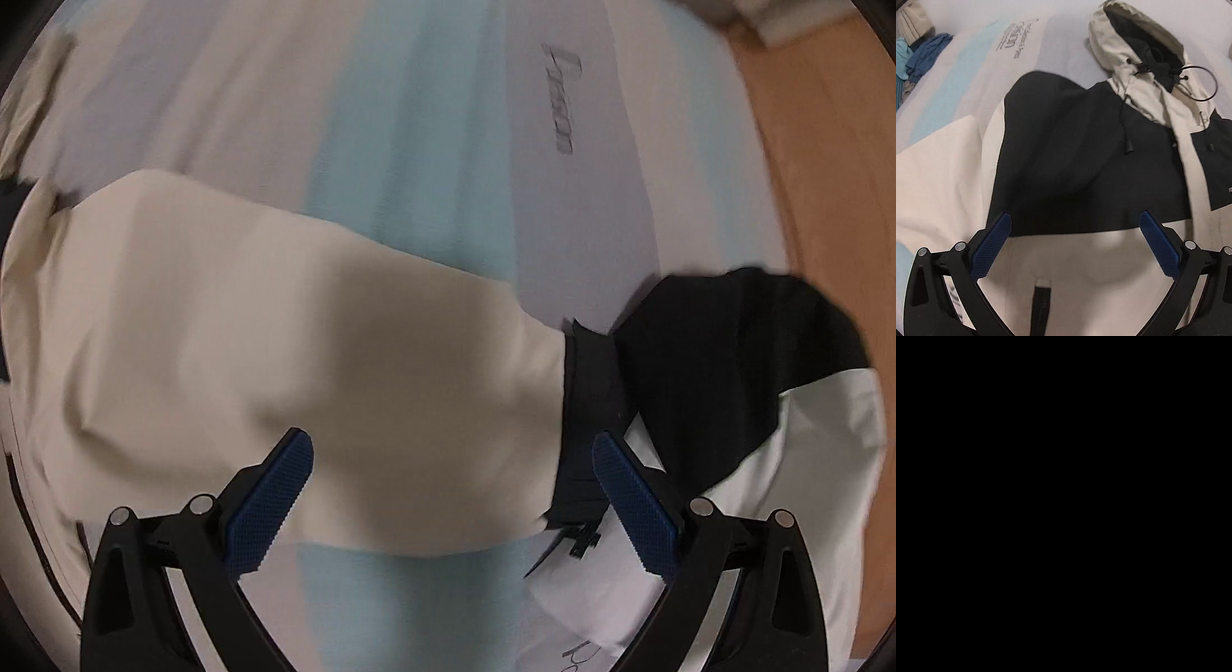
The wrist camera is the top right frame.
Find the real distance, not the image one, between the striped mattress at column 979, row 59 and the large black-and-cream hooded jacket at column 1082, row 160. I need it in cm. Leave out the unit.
40.1
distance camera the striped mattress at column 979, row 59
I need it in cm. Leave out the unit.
30.3
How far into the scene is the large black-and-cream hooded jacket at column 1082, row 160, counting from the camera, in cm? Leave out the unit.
14.8
